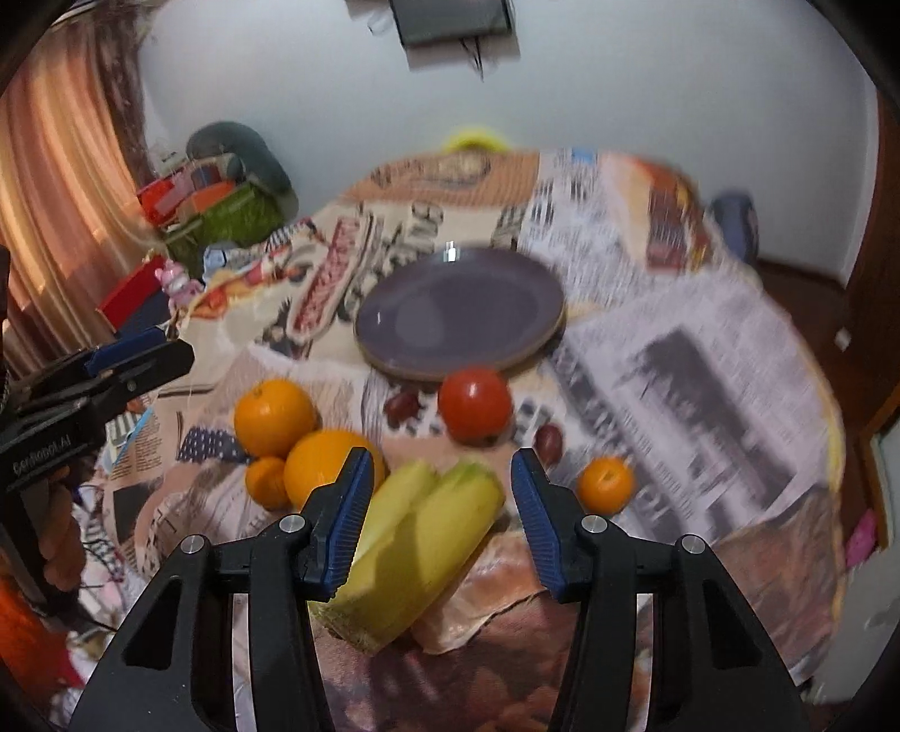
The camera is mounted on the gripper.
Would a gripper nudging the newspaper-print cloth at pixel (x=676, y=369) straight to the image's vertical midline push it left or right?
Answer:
left
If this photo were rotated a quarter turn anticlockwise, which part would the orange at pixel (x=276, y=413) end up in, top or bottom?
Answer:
bottom
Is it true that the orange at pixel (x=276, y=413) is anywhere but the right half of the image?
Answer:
yes
